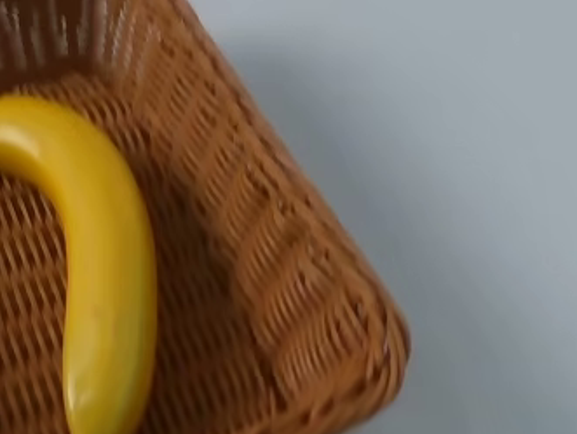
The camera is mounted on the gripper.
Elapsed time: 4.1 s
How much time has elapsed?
4.1 s

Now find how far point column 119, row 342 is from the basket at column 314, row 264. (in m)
0.081

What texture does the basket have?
A woven, wicker-like texture.

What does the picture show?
A yellow banana, possibly a toy one, lies in a brown woven basket on a plain light grey surface.

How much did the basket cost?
Can't tell from the photo.

